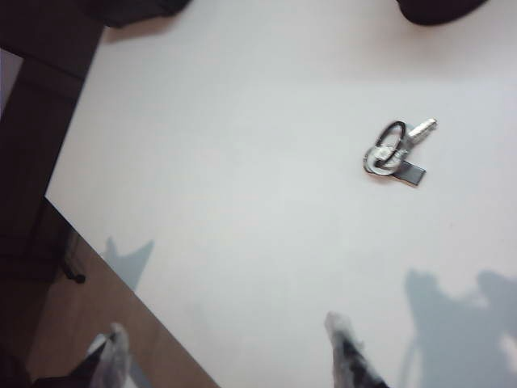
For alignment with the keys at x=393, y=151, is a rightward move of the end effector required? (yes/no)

yes

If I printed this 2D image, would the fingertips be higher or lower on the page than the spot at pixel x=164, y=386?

higher

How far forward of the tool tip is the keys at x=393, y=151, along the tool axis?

18.4cm

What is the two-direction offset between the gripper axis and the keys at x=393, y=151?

right: 10.0cm; down: 3.3cm

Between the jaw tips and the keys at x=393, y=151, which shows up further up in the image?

the keys at x=393, y=151

